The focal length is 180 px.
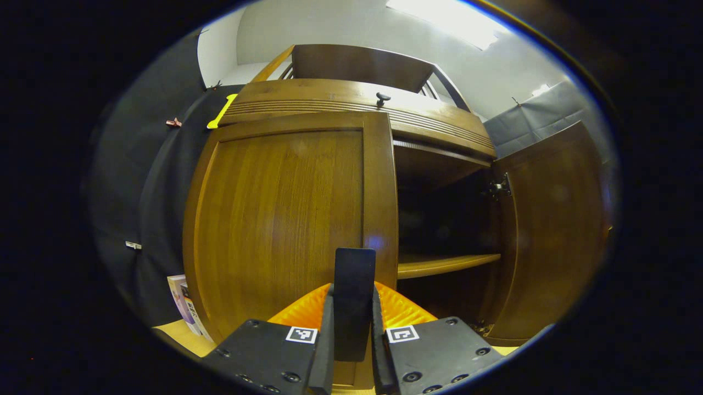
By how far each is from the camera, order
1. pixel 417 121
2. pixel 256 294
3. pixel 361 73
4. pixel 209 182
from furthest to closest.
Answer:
1. pixel 361 73
2. pixel 417 121
3. pixel 209 182
4. pixel 256 294

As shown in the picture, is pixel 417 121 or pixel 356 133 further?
pixel 417 121

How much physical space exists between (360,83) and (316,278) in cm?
38.4

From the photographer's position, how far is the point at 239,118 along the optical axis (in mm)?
217

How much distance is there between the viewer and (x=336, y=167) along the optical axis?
17.8 cm

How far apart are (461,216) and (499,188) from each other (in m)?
0.16

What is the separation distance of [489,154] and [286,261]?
0.43 metres

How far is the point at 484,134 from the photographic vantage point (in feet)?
0.99

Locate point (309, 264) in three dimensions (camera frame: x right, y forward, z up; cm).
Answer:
(-3.8, 15.2, -7.0)

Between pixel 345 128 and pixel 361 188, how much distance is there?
0.09m

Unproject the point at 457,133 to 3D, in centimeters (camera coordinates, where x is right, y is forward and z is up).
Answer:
(21.4, 28.1, 15.0)

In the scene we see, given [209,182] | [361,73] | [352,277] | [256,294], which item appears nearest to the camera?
[352,277]

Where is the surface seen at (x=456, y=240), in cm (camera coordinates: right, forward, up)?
(30.1, 42.2, -13.2)

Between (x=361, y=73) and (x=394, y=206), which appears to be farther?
(x=361, y=73)

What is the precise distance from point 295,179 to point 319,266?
101 mm

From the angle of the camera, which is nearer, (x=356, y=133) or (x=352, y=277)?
(x=352, y=277)

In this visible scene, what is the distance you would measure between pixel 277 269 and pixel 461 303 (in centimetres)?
46.4

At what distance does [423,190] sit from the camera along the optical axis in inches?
22.59

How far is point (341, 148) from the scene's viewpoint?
7.31 inches

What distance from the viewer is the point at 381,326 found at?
6.7 centimetres

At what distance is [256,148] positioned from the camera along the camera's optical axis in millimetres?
187

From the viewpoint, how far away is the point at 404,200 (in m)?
0.60

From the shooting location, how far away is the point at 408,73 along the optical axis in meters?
0.55
